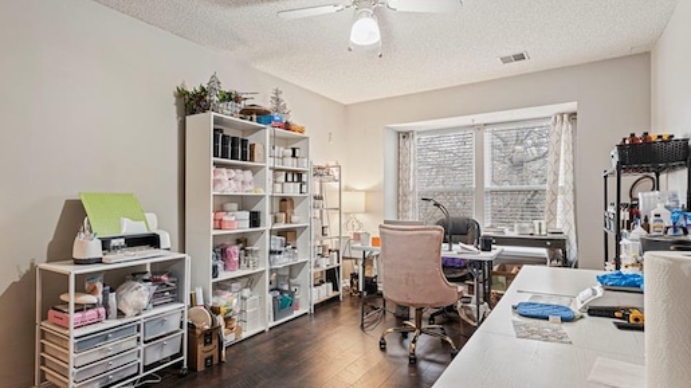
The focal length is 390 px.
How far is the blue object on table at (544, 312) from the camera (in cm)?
149.3
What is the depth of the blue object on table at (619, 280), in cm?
188.7
